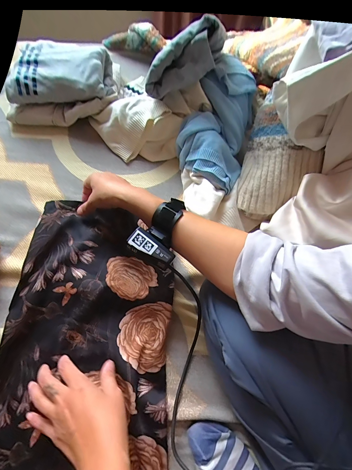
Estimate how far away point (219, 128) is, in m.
0.46
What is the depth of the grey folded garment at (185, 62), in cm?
44.4
